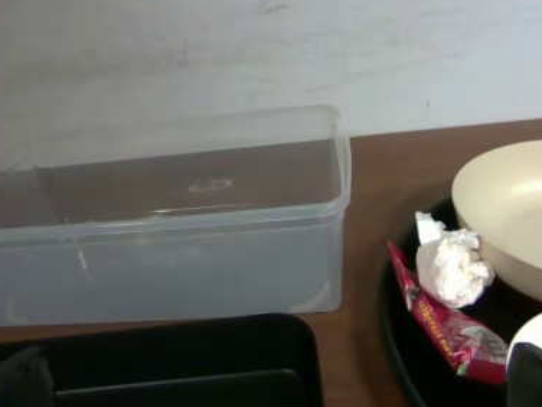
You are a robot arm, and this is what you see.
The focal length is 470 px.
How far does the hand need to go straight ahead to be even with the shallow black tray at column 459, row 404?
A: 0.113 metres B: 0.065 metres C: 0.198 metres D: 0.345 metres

A

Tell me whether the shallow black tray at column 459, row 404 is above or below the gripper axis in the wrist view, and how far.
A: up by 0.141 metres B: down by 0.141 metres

B

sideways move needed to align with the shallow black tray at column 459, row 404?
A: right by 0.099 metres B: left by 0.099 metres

A

